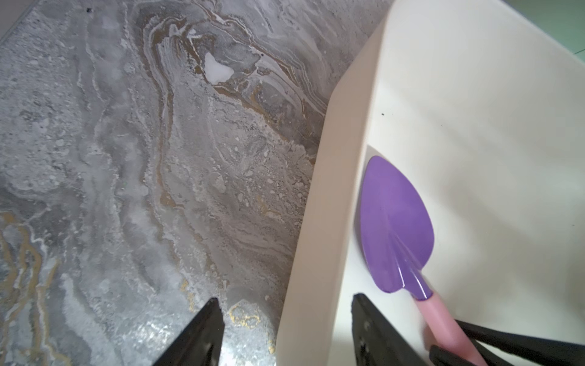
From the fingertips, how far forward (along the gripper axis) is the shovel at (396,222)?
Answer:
7 cm or so.
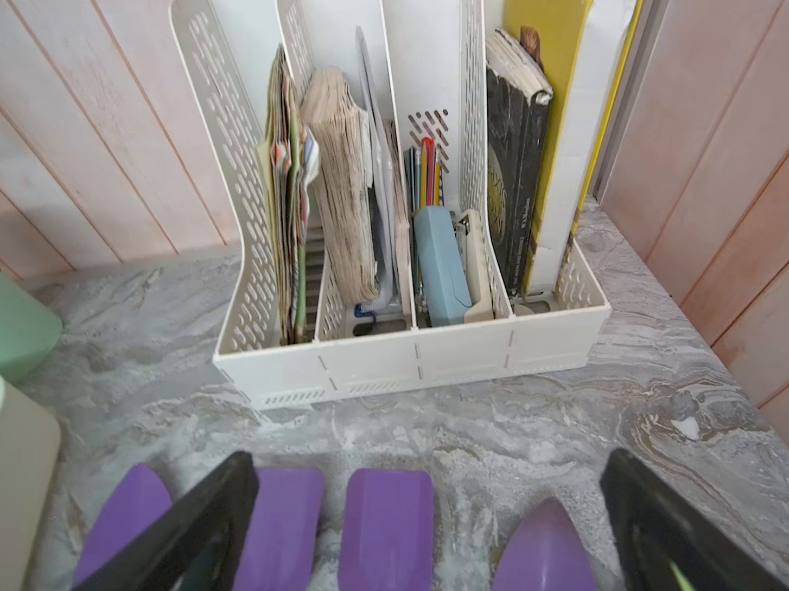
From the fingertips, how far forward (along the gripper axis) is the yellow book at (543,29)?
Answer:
26 cm or so.
